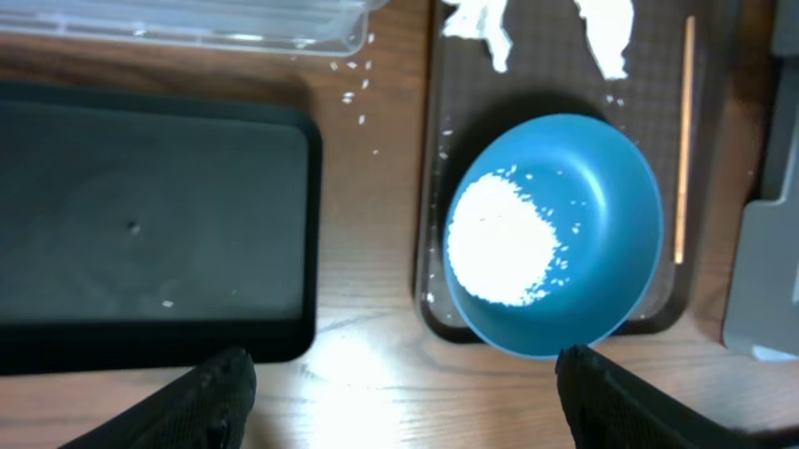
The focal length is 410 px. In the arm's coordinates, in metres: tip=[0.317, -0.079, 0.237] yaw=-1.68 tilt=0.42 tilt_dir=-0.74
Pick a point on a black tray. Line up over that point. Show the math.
Black tray: pixel (159, 186)
Where the gripper would land: (325, 230)
Error right in the image ≈ -0.119 m
Error up in the image ≈ 0.035 m
Image right, in the arm's axes = (cos(yaw), sin(yaw)) = (cos(-1.68), sin(-1.68)) = (-0.109, -0.994)
Image up, in the arm's axes = (-sin(yaw), cos(yaw)) = (0.994, -0.109)
Move = error right × image right + error up × image up = -0.119 × (-0.109, -0.994) + 0.035 × (0.994, -0.109) = (0.048, 0.114) m
Goal = tip + move = (0.317, -0.079) + (0.048, 0.114) = (0.365, 0.035) m
Distance to move = √(0.048² + 0.114²) = 0.124 m
Lined up to begin with (within 0.02 m)? 0.124 ≥ 0.02, so no
